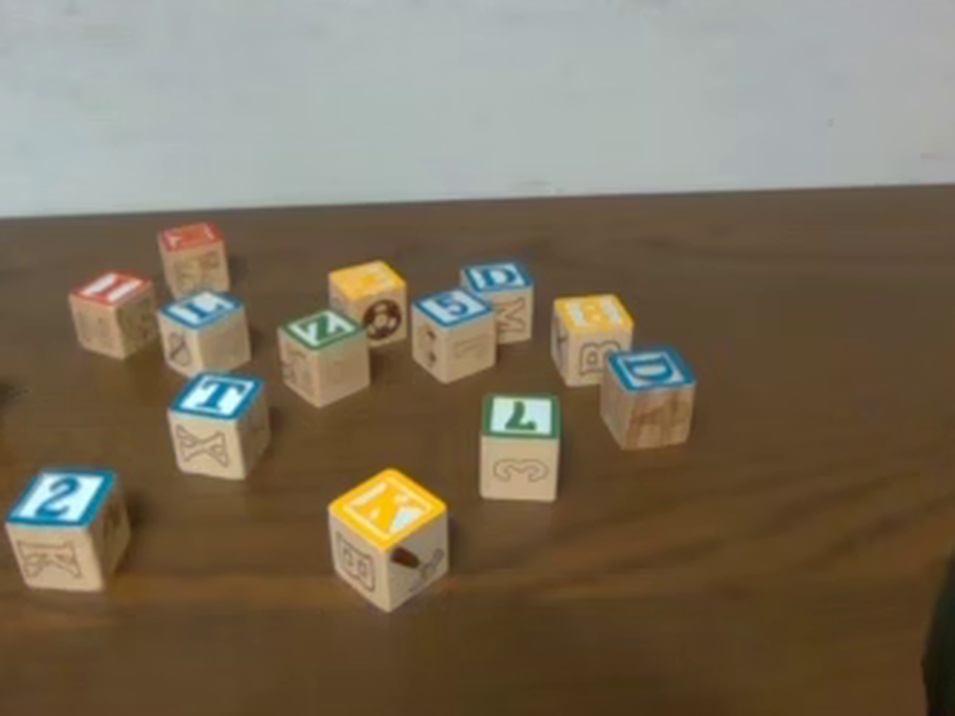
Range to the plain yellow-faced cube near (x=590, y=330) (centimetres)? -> ~42 centimetres
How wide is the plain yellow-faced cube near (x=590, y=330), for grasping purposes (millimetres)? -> ~36 millimetres
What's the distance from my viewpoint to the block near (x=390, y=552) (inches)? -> ~12 inches
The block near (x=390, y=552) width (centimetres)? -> ~4 centimetres
